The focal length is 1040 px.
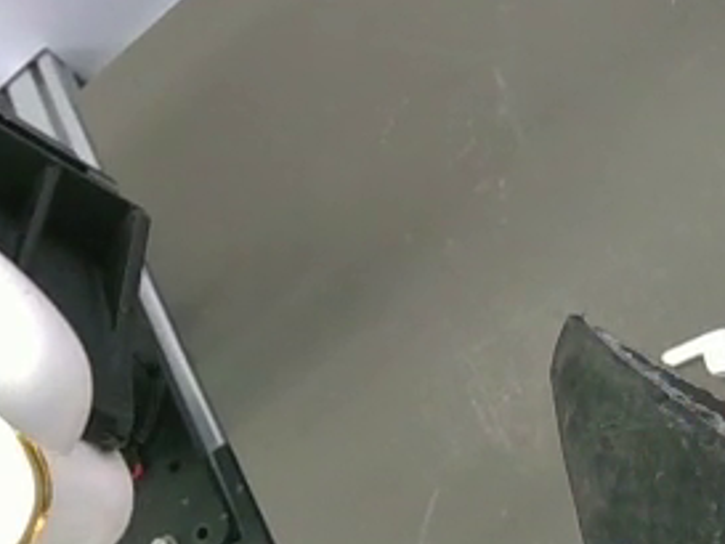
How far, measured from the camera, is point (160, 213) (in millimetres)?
616

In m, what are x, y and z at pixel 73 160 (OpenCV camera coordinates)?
(-0.067, -0.026, 0.235)

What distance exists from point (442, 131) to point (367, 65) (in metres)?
0.072

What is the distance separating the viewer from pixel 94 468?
0.545ft

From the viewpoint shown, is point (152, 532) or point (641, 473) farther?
point (152, 532)

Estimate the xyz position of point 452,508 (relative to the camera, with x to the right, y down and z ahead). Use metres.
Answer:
(0.038, 0.101, 0.459)

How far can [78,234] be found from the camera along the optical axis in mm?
232

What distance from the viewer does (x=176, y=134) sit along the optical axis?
2.090 ft

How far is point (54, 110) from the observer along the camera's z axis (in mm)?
703

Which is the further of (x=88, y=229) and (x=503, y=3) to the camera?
(x=503, y=3)

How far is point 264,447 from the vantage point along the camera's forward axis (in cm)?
51.7

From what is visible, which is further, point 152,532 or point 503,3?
point 503,3

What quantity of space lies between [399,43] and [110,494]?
0.446 meters

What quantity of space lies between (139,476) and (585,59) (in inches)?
12.10

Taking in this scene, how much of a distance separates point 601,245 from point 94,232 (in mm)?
294

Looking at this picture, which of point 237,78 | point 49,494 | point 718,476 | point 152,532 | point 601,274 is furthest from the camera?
point 237,78

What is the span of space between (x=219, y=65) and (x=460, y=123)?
0.602 feet

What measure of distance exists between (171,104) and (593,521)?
55.3 centimetres

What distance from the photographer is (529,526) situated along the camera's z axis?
0.441 m

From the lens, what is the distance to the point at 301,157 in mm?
580

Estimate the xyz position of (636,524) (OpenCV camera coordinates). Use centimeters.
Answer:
(3.1, 2.9, 12.3)

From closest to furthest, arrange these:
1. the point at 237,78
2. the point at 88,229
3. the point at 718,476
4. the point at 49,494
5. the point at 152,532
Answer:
the point at 718,476
the point at 49,494
the point at 88,229
the point at 152,532
the point at 237,78

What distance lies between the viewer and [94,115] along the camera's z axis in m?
0.685
